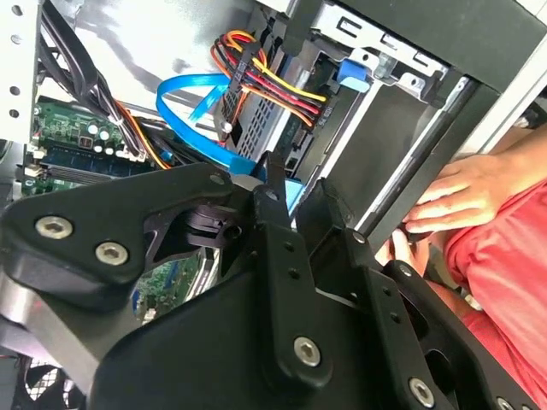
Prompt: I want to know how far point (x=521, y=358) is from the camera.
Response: 23.1 inches

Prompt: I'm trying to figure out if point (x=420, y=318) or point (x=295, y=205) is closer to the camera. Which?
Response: point (x=420, y=318)

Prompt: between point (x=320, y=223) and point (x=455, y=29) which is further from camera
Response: point (x=455, y=29)

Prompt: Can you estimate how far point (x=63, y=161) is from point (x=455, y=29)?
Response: 11.6 inches

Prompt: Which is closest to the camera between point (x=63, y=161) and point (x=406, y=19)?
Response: point (x=406, y=19)

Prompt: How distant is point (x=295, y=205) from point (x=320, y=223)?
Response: 3.5 inches

